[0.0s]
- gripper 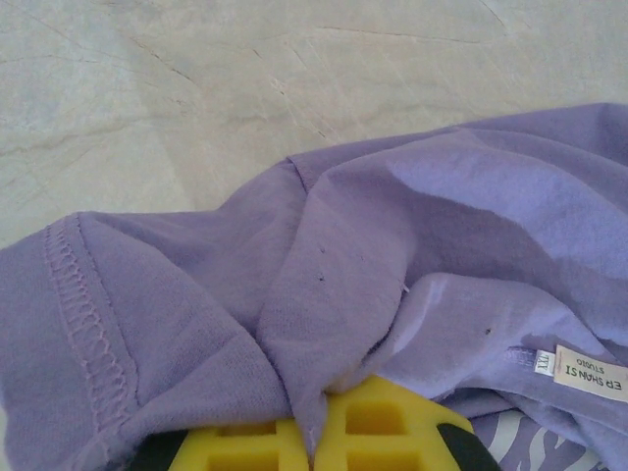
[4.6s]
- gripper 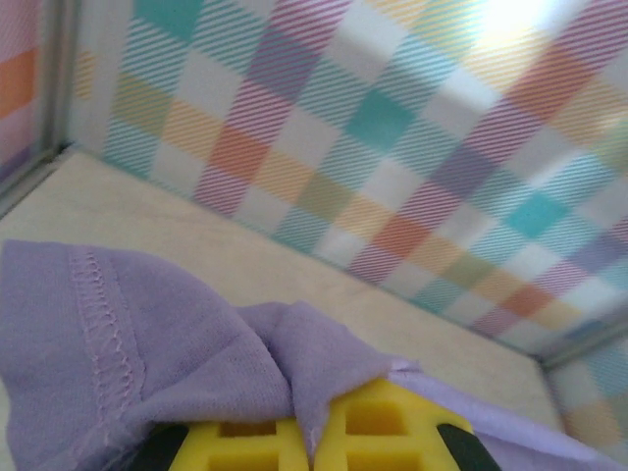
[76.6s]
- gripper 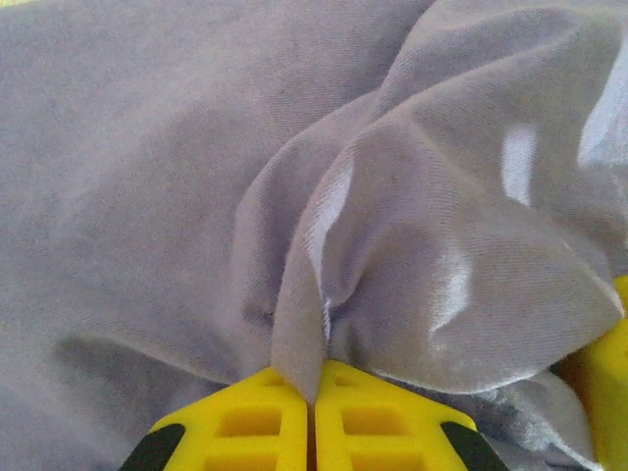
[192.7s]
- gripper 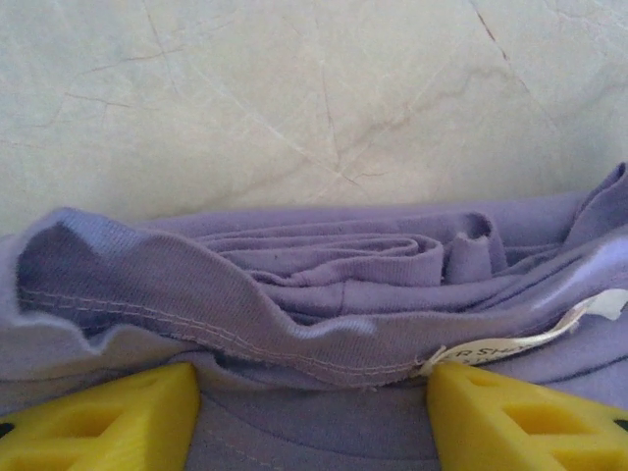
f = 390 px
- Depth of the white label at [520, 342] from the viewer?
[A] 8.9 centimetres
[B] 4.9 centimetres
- A
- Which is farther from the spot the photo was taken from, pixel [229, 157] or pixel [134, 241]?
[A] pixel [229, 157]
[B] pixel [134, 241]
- A
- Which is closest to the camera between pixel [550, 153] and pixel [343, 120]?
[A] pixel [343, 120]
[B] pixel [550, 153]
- A
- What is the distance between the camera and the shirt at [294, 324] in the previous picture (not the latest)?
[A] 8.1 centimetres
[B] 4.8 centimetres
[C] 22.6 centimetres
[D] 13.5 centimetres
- A
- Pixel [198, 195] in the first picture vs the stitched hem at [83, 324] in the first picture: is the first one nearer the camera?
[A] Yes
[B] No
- B
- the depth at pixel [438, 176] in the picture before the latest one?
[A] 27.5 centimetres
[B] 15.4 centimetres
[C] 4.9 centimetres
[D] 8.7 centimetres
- D
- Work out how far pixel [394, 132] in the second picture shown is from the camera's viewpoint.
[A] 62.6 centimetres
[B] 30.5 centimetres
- A
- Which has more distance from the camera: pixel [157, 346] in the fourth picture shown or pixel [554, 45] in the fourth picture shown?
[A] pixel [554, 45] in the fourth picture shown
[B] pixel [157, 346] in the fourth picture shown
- A
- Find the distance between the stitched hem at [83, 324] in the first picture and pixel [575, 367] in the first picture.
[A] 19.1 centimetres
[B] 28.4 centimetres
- A
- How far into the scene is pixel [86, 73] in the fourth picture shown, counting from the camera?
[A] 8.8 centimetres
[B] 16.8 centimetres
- A
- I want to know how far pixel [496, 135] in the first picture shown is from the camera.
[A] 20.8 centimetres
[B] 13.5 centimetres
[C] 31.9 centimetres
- A
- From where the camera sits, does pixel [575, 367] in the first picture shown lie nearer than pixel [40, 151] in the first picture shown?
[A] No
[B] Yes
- B
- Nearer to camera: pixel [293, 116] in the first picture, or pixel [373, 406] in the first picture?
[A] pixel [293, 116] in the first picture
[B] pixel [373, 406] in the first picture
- B
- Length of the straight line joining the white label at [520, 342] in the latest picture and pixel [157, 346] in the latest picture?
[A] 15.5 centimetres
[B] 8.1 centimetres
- B
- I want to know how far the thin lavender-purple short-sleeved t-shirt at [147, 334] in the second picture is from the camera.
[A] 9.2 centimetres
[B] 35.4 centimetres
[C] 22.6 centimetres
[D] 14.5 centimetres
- A
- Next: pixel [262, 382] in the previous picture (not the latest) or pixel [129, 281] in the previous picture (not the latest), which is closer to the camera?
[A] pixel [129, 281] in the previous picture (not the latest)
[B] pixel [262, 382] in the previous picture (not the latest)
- B
